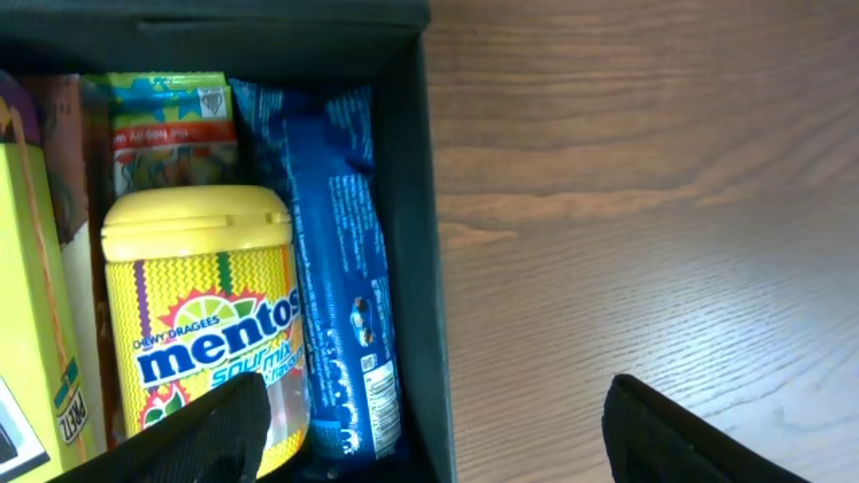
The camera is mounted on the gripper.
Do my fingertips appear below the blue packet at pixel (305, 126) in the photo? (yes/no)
Yes.
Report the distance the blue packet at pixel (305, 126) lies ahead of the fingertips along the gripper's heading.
98 mm in the pointing direction.
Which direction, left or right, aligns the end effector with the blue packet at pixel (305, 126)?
Left, that's it.
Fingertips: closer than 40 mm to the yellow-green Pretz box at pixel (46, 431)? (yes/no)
No
